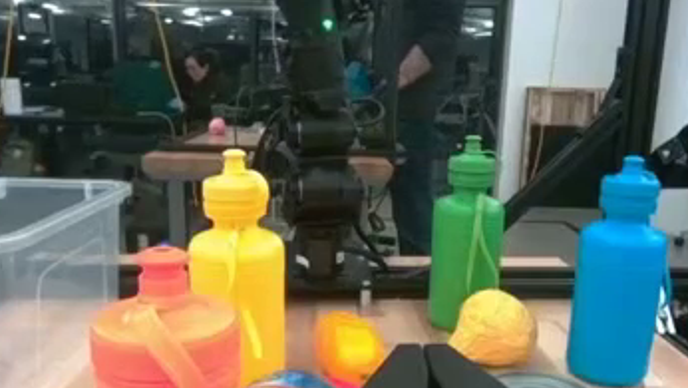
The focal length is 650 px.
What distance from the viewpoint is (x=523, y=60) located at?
512.7 cm

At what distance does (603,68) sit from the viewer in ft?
16.743

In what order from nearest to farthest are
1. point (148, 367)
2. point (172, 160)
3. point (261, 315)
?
1. point (148, 367)
2. point (261, 315)
3. point (172, 160)

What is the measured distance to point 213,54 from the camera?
4.540m

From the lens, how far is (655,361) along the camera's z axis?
1.956 ft

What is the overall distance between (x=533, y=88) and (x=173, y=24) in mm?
2751

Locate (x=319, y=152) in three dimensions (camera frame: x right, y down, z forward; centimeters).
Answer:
(-2.7, -4.6, 74.9)

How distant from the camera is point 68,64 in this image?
14.997 ft

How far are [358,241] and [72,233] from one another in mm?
366

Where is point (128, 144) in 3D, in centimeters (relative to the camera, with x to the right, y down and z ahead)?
(-140.3, -31.4, 432.1)

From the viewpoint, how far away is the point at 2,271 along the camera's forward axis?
0.431 metres

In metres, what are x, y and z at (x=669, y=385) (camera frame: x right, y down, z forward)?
(0.291, 0.170, 0.548)

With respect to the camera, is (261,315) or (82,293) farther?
(82,293)

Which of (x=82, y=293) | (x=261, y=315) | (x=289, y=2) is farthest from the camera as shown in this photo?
(x=289, y=2)

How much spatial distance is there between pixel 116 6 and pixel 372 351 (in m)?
4.570

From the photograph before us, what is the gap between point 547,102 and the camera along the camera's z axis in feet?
16.977

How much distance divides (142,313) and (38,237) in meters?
0.294

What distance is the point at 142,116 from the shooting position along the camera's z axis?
4.287 metres

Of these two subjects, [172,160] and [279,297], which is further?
[172,160]

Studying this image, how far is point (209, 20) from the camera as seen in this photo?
4685mm

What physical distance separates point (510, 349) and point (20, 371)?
0.395 m

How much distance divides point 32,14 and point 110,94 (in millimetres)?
821

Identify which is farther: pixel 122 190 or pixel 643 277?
pixel 122 190
